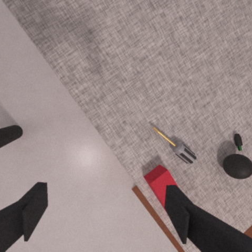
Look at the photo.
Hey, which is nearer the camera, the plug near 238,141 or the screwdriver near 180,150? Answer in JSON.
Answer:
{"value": "screwdriver"}
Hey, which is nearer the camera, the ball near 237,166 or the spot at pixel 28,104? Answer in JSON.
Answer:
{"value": "ball near 237,166"}
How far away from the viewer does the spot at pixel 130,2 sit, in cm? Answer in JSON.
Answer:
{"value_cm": 23.5}
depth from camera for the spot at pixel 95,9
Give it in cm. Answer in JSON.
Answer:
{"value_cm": 22.1}
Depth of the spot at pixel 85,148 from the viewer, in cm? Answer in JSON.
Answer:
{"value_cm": 112.3}
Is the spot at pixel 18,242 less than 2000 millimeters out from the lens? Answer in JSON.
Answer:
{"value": true}
